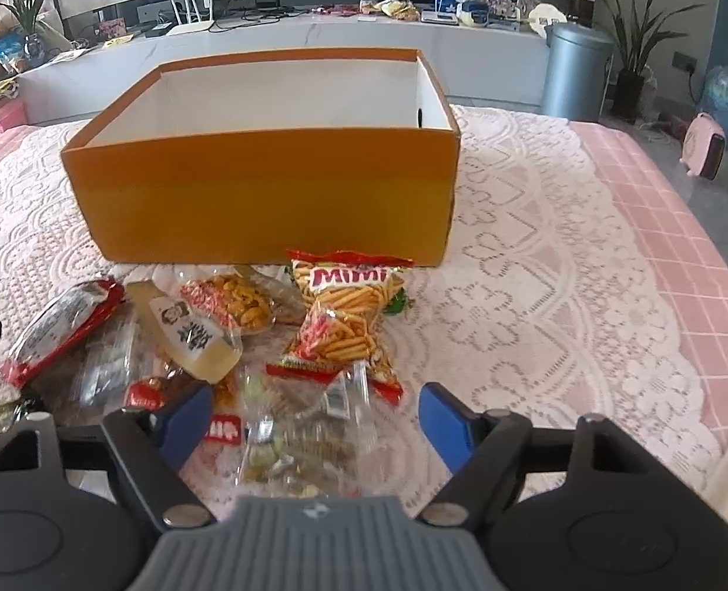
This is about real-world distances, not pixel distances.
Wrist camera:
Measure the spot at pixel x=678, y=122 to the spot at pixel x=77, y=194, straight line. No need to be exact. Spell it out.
two hundred thirty centimetres

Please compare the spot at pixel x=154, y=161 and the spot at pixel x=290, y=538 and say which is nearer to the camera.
the spot at pixel x=290, y=538

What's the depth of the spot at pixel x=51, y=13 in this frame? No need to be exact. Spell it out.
one hundred forty-five centimetres

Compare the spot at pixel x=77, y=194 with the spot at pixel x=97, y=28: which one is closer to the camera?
the spot at pixel x=77, y=194

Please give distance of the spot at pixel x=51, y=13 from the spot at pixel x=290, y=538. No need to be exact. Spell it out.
two hundred fifty-three centimetres

